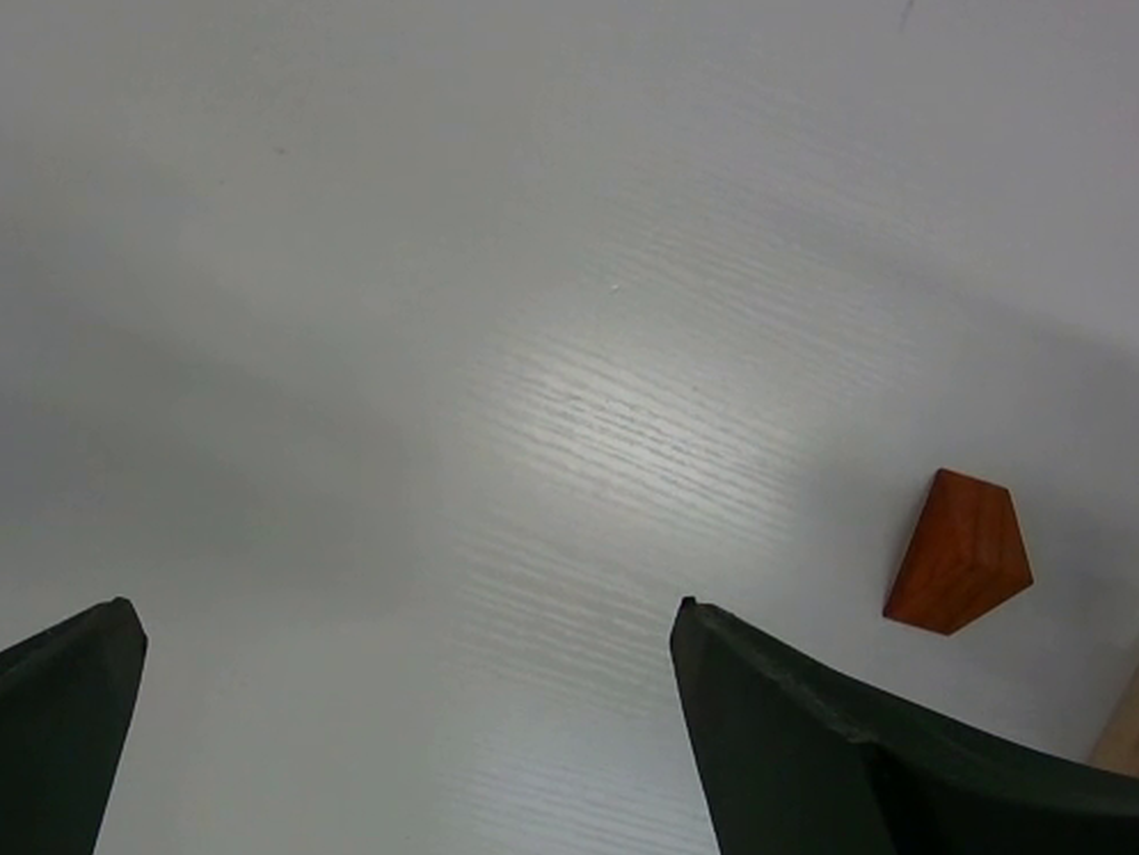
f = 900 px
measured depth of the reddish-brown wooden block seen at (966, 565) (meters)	0.303
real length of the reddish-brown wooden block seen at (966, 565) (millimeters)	56
